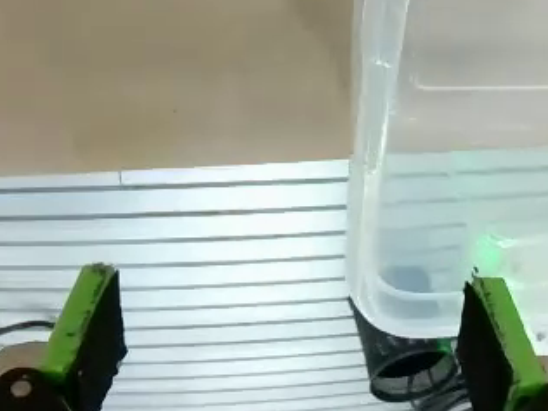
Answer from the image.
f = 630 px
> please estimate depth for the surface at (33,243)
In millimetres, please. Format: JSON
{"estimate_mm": 517}
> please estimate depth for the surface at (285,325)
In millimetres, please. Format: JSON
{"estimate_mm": 627}
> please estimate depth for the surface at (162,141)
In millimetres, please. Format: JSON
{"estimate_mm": 283}
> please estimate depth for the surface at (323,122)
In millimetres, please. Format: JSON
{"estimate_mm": 284}
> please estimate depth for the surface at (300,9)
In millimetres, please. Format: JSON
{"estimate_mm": 245}
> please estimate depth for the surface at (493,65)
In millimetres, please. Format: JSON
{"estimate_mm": 272}
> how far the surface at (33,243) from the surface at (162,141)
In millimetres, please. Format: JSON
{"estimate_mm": 289}
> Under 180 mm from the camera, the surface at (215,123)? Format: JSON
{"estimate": false}
